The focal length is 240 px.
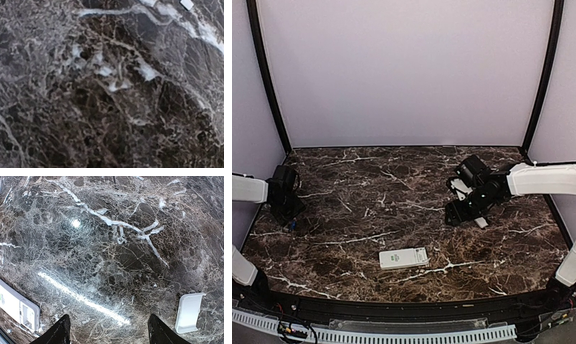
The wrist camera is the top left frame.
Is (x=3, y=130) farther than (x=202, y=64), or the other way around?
(x=202, y=64)

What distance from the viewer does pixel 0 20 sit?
0.096m

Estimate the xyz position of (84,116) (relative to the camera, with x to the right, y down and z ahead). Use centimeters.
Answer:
(-1.2, 1.4, 10.1)

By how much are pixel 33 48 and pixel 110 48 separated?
0.034 m

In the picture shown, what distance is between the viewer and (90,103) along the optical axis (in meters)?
0.102

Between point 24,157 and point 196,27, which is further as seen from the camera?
point 196,27

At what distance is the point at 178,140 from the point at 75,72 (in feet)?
0.188

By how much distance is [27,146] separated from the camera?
9.5cm

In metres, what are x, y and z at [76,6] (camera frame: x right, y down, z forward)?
(-0.016, -0.035, 0.103)

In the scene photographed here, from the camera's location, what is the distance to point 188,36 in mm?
113

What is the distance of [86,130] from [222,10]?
0.096 meters

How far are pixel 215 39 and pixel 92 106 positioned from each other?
72 mm

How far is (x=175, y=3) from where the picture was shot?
11.3 cm

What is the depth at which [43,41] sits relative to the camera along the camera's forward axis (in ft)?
0.326

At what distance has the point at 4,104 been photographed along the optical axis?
0.094m

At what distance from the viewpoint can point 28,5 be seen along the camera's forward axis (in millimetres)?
99

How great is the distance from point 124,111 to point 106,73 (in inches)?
0.72

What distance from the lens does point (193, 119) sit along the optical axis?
0.364 feet

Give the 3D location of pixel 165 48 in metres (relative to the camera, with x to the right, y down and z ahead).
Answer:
(0.025, -0.017, 0.110)
